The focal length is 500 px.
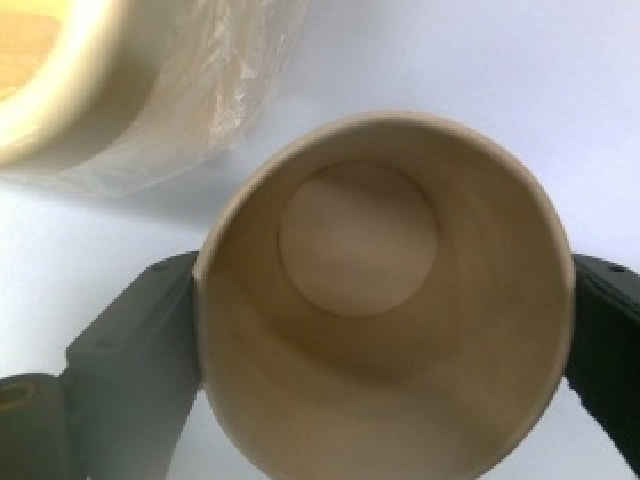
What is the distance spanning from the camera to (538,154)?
0.221 metres

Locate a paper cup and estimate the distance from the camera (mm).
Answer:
(385, 309), 182 mm

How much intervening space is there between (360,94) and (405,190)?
2.61 inches

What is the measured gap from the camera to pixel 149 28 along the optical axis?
0.078m

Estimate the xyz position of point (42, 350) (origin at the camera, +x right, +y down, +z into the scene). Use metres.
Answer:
(-0.134, 0.054, 0.242)

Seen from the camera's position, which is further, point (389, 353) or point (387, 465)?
point (389, 353)

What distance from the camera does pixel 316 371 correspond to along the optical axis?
14.8cm

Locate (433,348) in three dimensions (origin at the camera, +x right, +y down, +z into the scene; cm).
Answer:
(3.5, 3.4, 15.3)

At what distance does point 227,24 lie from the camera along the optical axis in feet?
0.361

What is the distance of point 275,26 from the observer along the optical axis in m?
0.215

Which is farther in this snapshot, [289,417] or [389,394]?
[389,394]

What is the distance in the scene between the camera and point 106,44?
72 millimetres

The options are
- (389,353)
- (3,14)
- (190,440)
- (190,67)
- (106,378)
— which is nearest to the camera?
(106,378)

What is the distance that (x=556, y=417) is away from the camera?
23.9 cm

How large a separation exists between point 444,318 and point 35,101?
12.7cm

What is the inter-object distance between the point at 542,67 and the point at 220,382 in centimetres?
19.7

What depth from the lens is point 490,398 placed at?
10.7cm

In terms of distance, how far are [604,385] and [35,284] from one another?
9.39 inches
